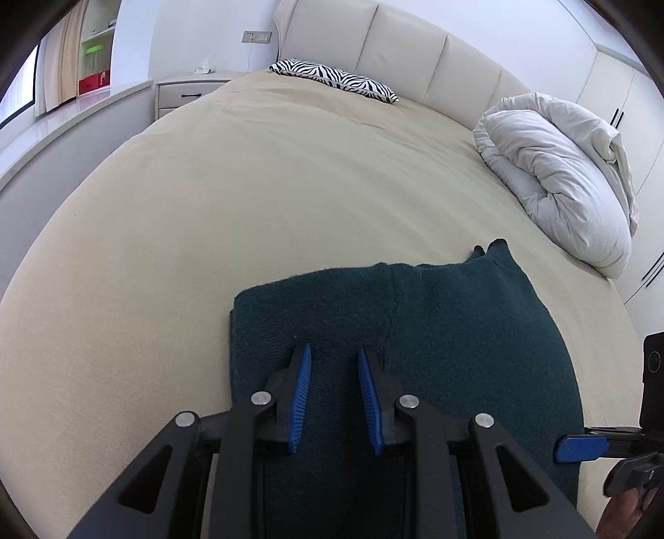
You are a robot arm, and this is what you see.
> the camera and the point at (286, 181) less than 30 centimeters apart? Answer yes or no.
Yes
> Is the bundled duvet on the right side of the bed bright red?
No, it is white.
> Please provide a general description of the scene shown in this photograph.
The photograph shows a bedroom viewed from above a bed with a beige cover and a padded, light-coloured headboard. A folded dark garment or cloth lies in front of a black gripper with blue pads, while a patterned pillow and a bundled white duvet rest farther back. White cabinets stand on the right, and a ledge with a window and curtain is visible on the left.
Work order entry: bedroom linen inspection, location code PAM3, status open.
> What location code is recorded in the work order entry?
PAM3
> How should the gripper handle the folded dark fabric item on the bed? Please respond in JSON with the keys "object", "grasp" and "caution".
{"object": "folded dark fabric item", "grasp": "pinch the folded layers together near an edge and lift slowly", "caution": "avoid catching the bed cover beneath it"}
